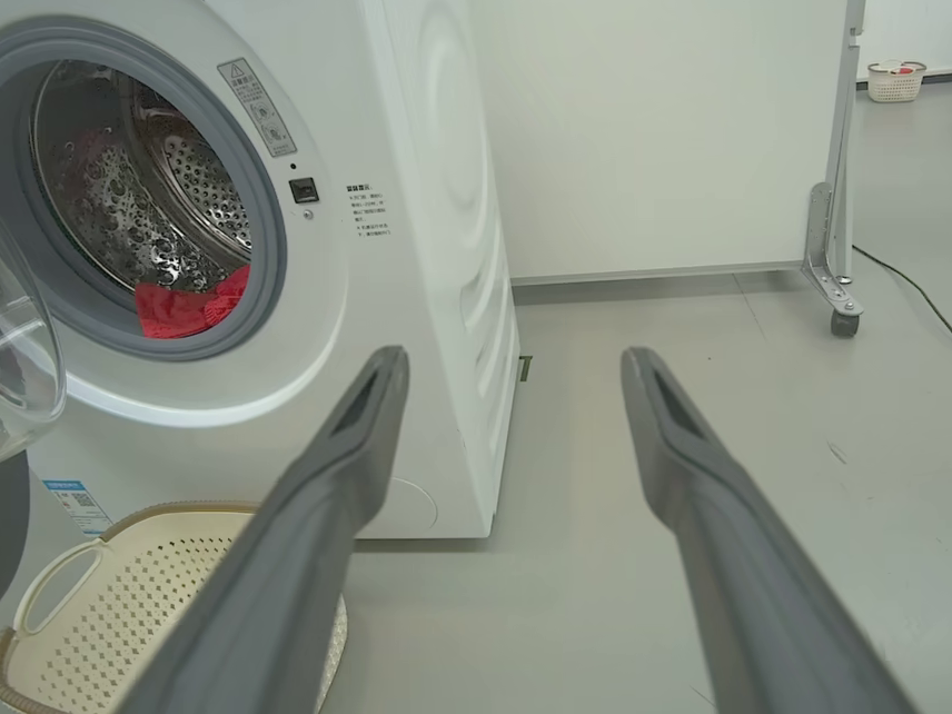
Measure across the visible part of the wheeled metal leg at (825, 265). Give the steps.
Real size ~ 23.8 cm
Edges: (809, 201), (843, 336)
Size in pixels = sqrt((843 - 809)**2 + (336 - 201)**2) = 139 px
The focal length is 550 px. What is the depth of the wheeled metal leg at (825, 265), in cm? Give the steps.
Distance from the camera = focal length * real size / size in pixels = 550 * 23.8 / 139 = 94.2 cm
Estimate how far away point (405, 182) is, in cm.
43.2
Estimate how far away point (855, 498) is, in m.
0.612
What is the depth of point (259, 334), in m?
0.527
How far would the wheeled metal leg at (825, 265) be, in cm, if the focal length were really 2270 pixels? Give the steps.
Distance from the camera = focal length * real size / size in pixels = 2270 * 23.8 / 139 = 388.7 cm
